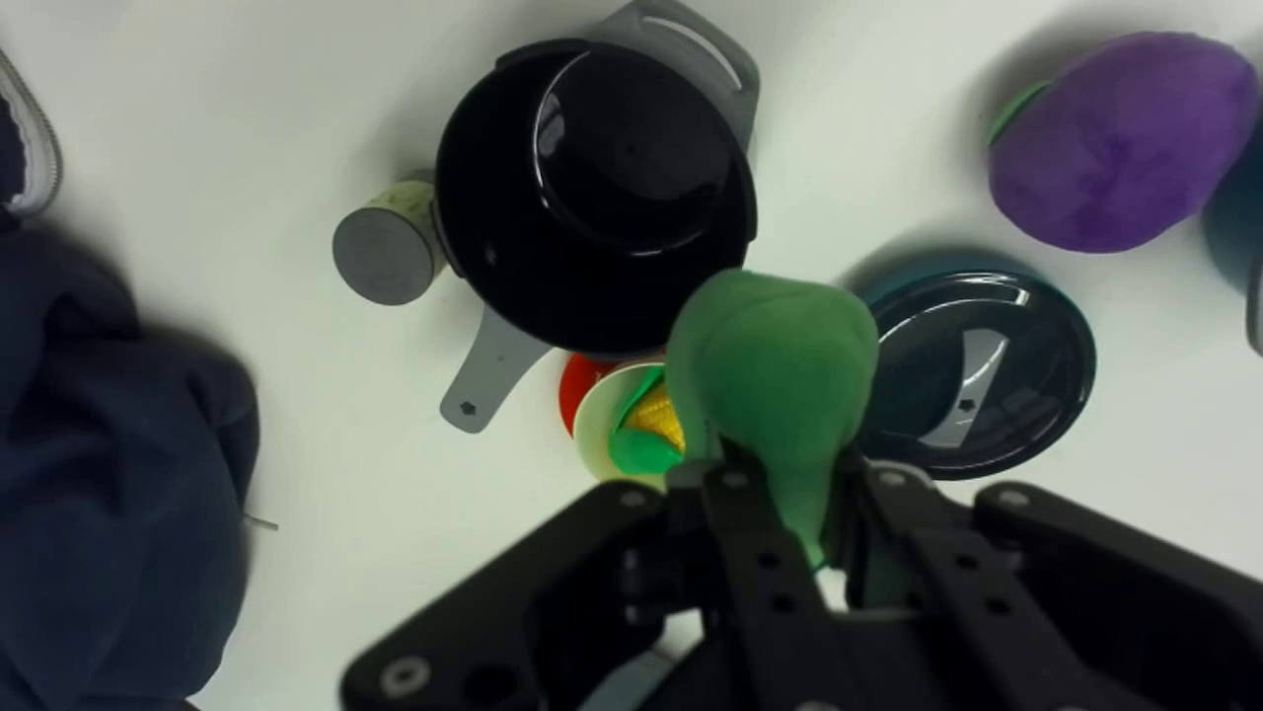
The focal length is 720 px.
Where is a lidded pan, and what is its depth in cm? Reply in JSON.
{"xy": [976, 396], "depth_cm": 31.9}
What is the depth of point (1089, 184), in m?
0.25
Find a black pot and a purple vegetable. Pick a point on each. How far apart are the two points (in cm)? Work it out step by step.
Black pot: pixel (493, 207), depth ≈ 29.3 cm
Purple vegetable: pixel (1120, 144), depth ≈ 24.2 cm
Difference in the image plane ≈ 21.9 cm
Depth difference = 29.3 - 24.2 = 5.1 cm
Straight-line distance = √(difference in the image plane² + depth difference²) = √(21.9² + 5.1²) = 22.5 cm
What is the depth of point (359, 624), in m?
0.52
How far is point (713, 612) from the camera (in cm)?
11.3
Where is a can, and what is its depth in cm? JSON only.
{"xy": [384, 256], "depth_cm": 29.7}
